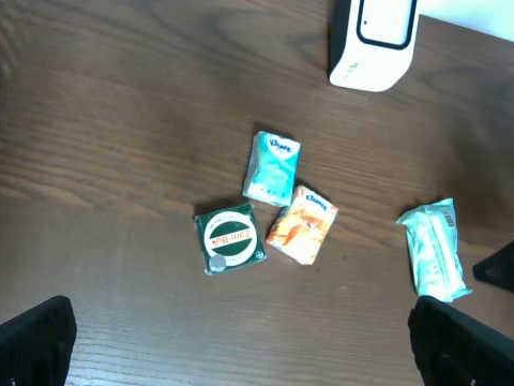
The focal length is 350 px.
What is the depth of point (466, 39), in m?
0.525
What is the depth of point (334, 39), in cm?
44.9
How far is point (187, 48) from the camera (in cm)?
41.9
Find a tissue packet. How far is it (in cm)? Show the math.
Pixel: (427, 221)
Edge pixels: (412, 260), (456, 248)
Apparent size = sqrt((456 - 412)^2 + (260 - 248)^2) = 46 px
Real size ≈ 5.3 cm
Distance = focal length * real size / apparent size = 350 * 5.3 / 46 = 40.3 cm
